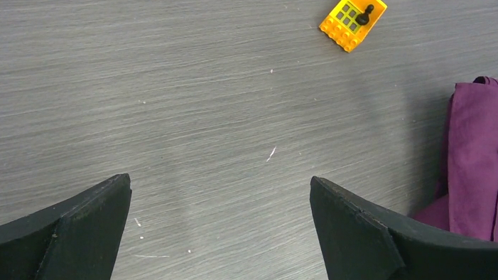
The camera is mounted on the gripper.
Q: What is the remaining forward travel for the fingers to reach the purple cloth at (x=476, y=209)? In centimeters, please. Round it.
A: approximately 9 cm
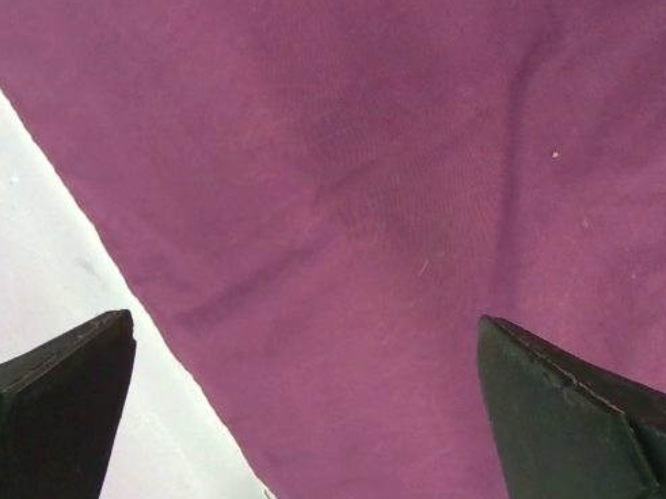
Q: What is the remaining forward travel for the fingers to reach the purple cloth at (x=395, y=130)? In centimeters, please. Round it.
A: approximately 13 cm
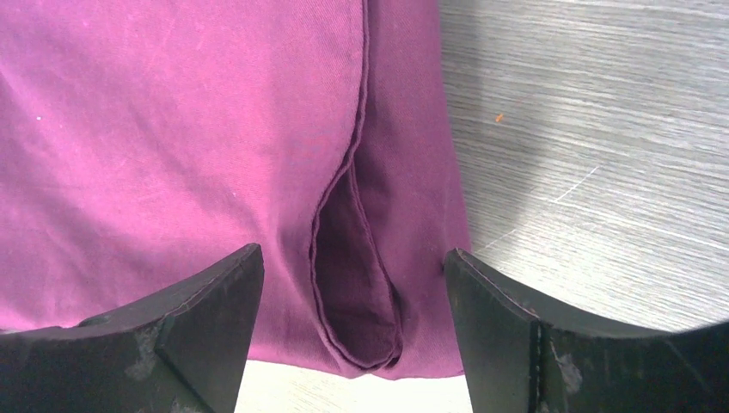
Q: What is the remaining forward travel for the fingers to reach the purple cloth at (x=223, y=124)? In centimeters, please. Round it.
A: approximately 7 cm
